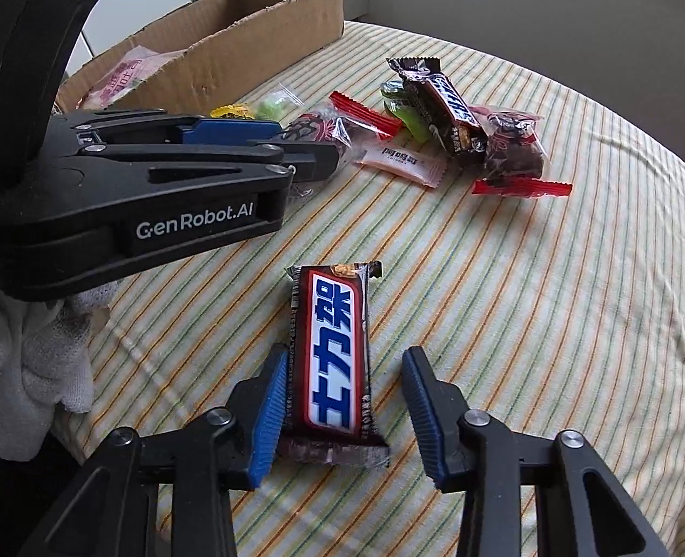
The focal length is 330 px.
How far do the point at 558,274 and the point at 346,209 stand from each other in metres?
0.11

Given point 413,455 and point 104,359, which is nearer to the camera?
point 413,455

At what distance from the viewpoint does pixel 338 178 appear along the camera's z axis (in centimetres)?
17.4

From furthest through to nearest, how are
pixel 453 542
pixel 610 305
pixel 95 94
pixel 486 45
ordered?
pixel 486 45 → pixel 95 94 → pixel 610 305 → pixel 453 542

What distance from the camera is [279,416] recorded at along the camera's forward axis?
0.10m

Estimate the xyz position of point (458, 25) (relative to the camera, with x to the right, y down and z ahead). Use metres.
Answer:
(0.250, -0.537, 0.527)

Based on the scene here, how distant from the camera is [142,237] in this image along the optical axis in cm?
6.2

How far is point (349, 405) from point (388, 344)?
0.03 m

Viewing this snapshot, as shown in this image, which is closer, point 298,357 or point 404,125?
point 298,357

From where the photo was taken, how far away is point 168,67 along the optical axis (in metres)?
0.15

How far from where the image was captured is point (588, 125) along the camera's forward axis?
0.623 feet

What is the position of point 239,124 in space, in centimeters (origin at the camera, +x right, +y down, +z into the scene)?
(-5.1, -7.5, 14.6)

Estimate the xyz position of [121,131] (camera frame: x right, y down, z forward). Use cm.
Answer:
(-9.2, -6.0, 10.6)

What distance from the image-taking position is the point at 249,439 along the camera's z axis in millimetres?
71

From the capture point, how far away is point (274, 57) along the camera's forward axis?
21.6cm

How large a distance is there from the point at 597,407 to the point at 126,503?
16.7 cm

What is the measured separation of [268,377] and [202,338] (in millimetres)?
55

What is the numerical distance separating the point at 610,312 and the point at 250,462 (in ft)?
0.55

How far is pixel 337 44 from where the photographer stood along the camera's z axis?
0.26 metres

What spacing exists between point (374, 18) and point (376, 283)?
78.7 centimetres

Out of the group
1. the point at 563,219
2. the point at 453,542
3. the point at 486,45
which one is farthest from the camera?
the point at 486,45

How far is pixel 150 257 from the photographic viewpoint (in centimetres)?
6.6

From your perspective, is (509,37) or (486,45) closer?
(509,37)
